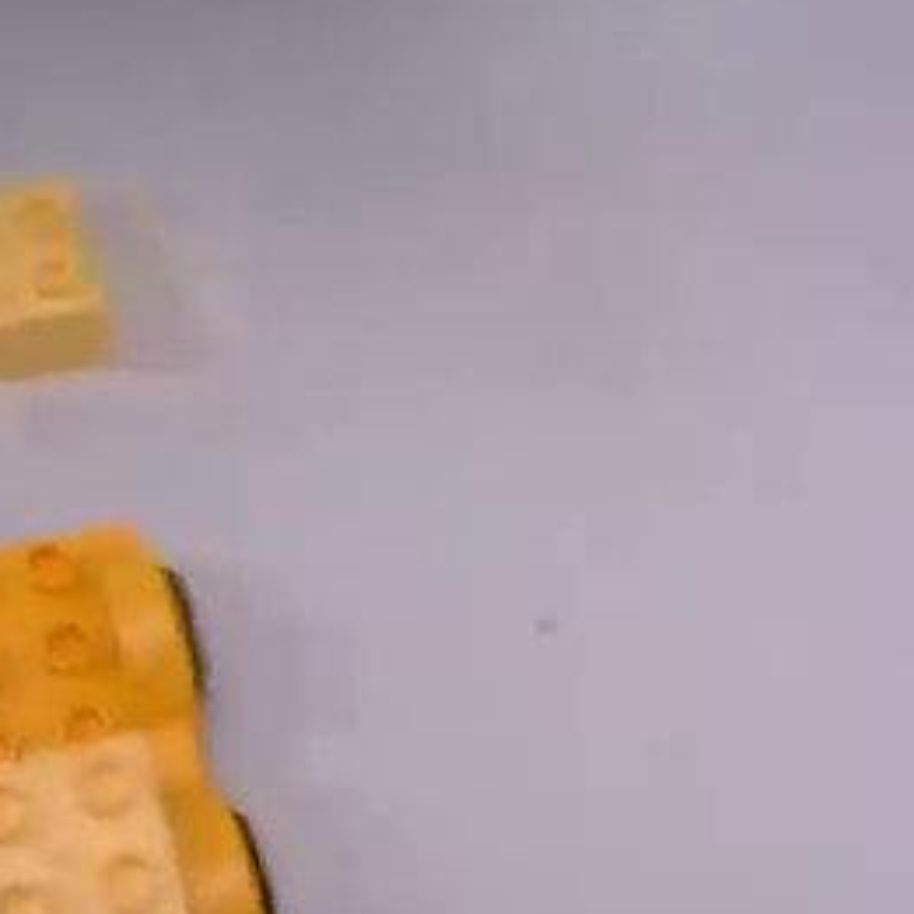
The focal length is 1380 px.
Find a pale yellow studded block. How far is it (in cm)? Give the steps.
Position in the image: (22, 295)
Endpoints: (0, 186), (33, 372)
Size in pixels = sqrt((33 - 0)^2 + (372 - 186)^2) = 189 px
True size ≈ 4.0 cm
Distance from the camera = focal length * true size / size in pixels = 1380 * 4.0 / 189 = 29.2 cm
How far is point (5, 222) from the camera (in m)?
0.28
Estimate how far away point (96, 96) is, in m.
0.33
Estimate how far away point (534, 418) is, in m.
0.30
